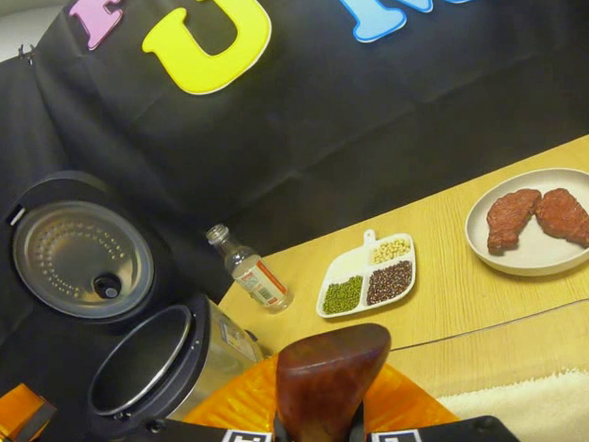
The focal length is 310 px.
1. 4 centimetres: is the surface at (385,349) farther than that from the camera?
Yes
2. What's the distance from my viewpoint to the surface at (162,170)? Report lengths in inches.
27.8
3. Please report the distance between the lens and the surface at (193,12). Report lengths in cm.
47.9
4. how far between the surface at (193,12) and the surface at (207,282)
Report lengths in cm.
80.4
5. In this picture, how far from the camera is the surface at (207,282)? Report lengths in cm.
84.8
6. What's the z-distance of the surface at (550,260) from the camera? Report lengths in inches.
9.5
